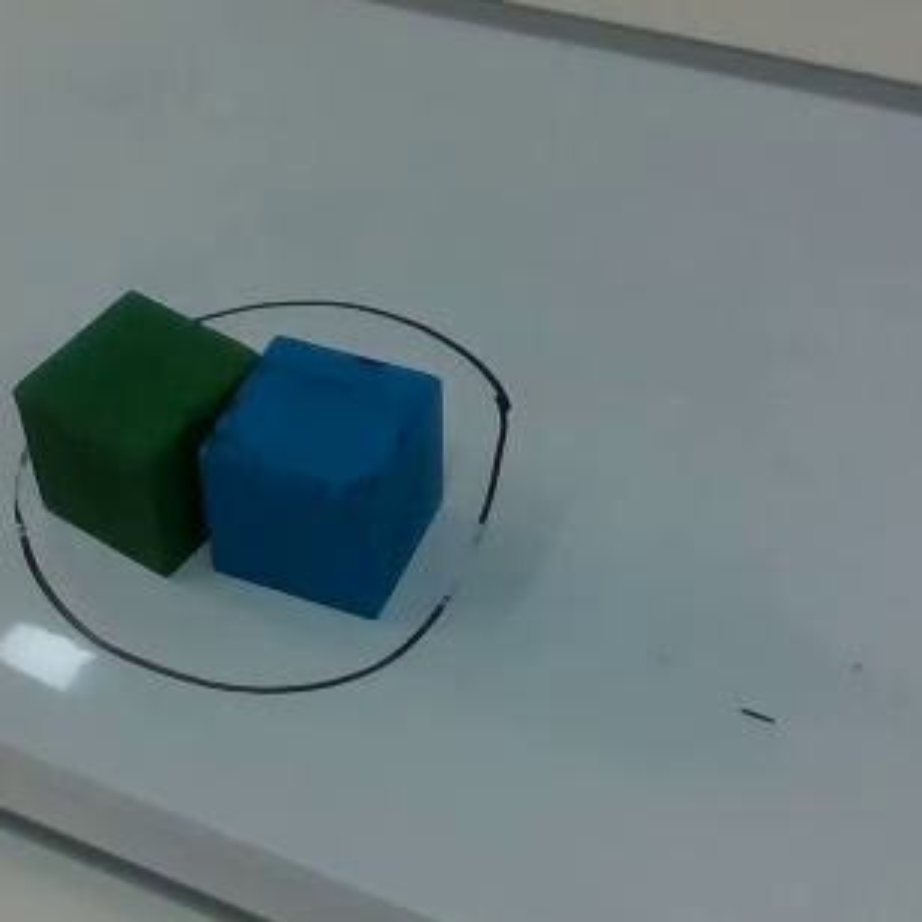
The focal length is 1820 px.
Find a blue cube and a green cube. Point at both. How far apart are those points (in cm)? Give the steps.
Blue cube: pixel (318, 459), depth ≈ 47.5 cm
Green cube: pixel (121, 405), depth ≈ 49.8 cm
Gap in the image plane ≈ 5.6 cm
Depth gap = 49.8 − 47.5 = 2.3 cm
Straight-line distance = √(gap in the image plane² + depth gap²) = √(5.6² + 2.3²) = 6.1 cm
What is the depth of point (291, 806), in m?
0.469
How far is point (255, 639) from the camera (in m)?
0.507
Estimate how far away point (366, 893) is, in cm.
45.0
